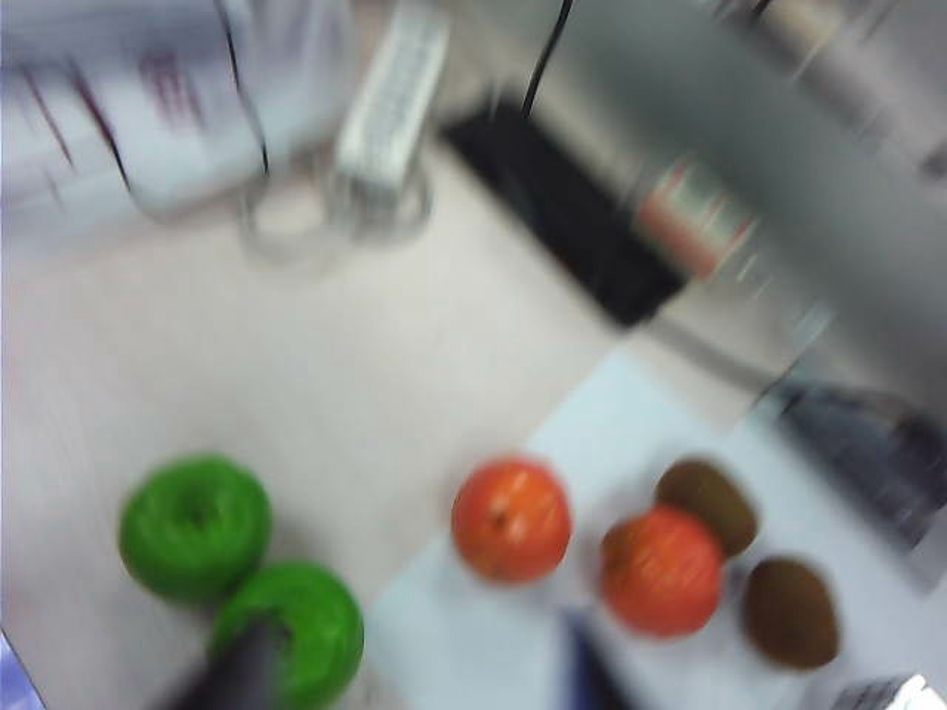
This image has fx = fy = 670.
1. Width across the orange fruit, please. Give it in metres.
0.072
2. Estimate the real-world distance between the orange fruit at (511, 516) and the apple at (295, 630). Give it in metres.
0.128
